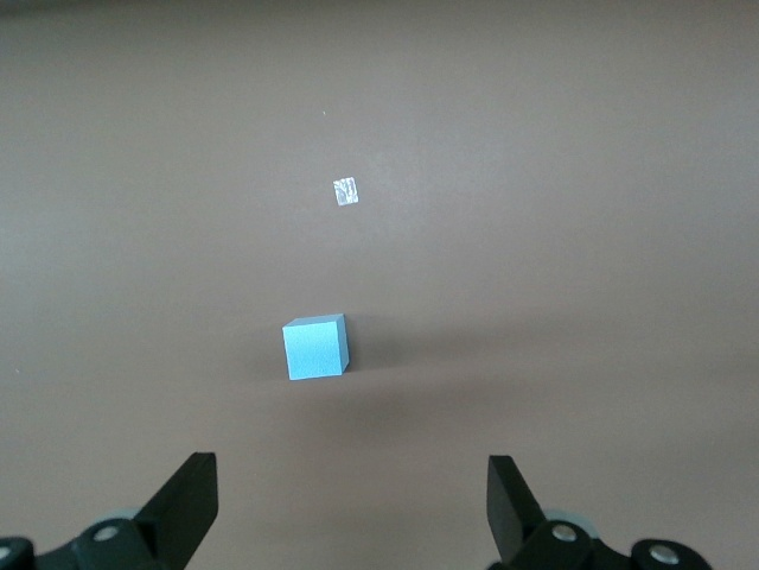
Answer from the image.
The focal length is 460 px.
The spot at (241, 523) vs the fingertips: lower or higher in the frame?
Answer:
lower
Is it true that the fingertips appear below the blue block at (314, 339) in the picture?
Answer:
yes
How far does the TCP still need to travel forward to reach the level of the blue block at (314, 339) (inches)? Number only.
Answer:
12.9
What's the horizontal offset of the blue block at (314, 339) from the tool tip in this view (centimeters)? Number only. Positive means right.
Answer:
-6.3
